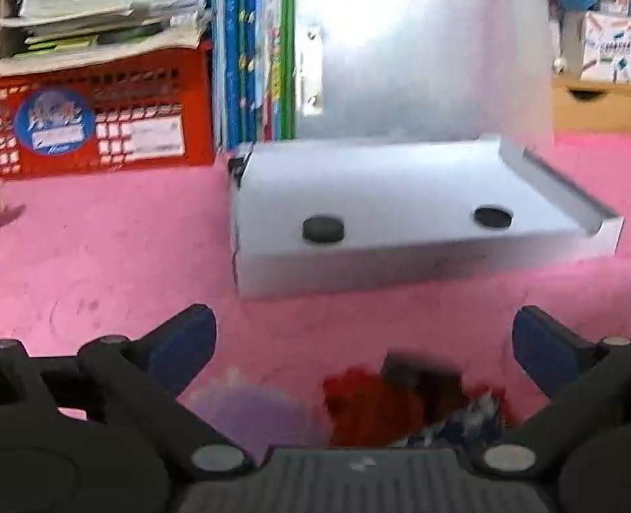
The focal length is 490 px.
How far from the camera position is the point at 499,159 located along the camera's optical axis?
0.521 meters

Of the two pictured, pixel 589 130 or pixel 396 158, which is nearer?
pixel 396 158

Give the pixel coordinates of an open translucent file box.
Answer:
(404, 236)

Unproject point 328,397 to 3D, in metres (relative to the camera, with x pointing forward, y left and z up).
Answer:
(0.186, -0.004, -0.054)

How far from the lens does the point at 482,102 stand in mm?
538

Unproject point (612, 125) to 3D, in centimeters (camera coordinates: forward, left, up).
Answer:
(59.5, -42.3, 18.0)

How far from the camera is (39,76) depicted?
462 millimetres

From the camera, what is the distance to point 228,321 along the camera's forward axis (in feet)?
0.994

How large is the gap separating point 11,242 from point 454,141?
0.465 m

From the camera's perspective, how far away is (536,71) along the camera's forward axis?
1.729 ft

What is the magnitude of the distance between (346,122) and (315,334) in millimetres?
310

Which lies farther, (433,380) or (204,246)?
(204,246)

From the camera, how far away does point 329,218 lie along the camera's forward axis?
0.397 m

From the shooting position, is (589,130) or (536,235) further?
(589,130)

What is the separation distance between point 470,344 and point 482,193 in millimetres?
214

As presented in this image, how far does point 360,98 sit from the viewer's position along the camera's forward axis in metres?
0.529

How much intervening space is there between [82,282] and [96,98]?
0.832 ft

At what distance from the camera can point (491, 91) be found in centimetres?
53.4
